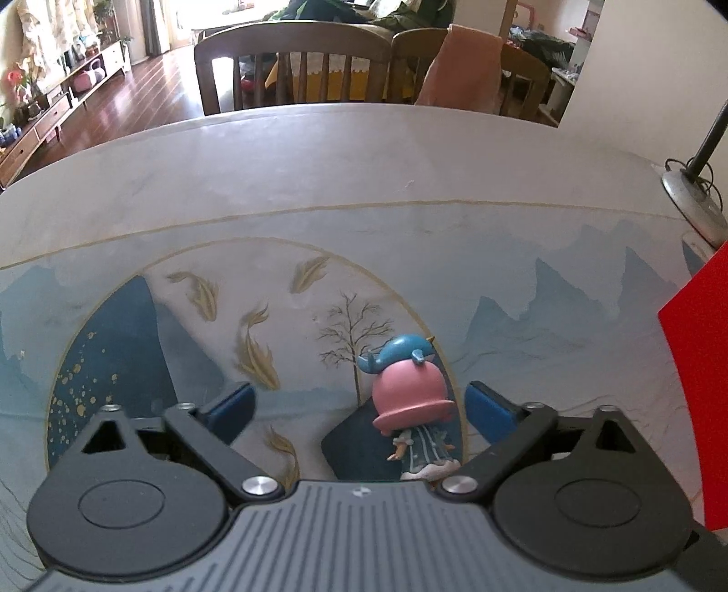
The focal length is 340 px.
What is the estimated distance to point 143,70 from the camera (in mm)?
2508

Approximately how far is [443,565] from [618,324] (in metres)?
0.24

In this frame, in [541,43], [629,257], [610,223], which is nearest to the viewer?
[629,257]

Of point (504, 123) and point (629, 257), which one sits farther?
point (504, 123)

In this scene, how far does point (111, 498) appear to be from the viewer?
0.142 feet

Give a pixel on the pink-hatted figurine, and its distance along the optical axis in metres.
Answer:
(412, 405), 0.137 metres

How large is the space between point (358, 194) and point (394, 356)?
14.3 centimetres

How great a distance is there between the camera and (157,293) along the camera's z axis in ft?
0.61

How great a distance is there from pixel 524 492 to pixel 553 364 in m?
0.15

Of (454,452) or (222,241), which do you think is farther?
(222,241)

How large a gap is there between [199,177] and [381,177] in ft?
0.50

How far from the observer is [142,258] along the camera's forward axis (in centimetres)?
19.9

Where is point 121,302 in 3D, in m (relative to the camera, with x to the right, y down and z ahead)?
(-0.153, -0.001, 0.180)

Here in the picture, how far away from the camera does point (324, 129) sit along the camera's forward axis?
0.30 m

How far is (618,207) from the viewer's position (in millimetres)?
289

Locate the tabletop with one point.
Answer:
(364, 182)

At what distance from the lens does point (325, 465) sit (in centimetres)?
14.4

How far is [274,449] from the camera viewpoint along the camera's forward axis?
14.5cm

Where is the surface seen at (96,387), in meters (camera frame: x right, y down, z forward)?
(-0.151, 0.048, 0.148)
